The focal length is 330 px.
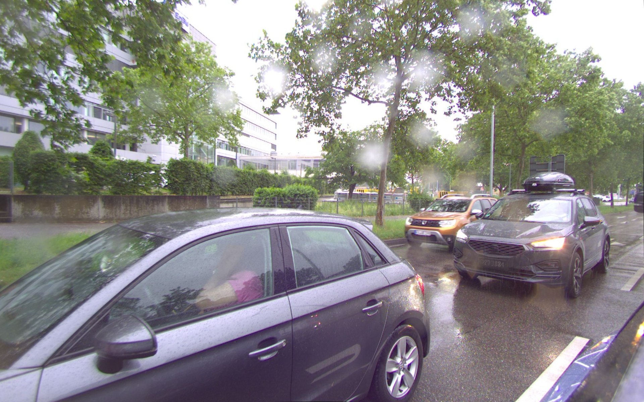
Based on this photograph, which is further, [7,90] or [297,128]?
[297,128]

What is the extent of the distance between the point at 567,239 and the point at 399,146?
11.2m

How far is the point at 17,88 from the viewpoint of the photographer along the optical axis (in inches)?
259

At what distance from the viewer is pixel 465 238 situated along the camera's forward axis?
581 cm

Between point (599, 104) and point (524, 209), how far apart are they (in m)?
22.1

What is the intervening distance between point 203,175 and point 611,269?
17.6 m

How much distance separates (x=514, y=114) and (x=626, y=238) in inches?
435

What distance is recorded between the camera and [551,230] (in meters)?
5.18

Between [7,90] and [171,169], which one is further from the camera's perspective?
[171,169]

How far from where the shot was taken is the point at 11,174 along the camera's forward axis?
1320 centimetres

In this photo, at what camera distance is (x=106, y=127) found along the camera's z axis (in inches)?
1930

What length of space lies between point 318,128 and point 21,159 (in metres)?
12.6

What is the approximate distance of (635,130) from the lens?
3336cm

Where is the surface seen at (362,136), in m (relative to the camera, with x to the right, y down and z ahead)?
(4.85, -6.32, 35.90)

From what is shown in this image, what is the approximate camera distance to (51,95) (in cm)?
730

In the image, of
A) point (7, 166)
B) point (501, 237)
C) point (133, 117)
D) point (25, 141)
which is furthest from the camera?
point (133, 117)

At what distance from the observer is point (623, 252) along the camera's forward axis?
370 inches

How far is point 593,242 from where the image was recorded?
5778mm

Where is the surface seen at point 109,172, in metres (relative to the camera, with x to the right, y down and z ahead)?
(-9.57, -1.12, 15.32)

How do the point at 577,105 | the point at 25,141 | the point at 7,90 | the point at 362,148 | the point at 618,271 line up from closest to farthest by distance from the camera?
the point at 7,90, the point at 618,271, the point at 25,141, the point at 577,105, the point at 362,148

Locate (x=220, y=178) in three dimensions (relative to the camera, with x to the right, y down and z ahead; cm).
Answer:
(-615, -116, 2106)

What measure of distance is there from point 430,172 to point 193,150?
135 ft

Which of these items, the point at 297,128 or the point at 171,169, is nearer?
the point at 297,128
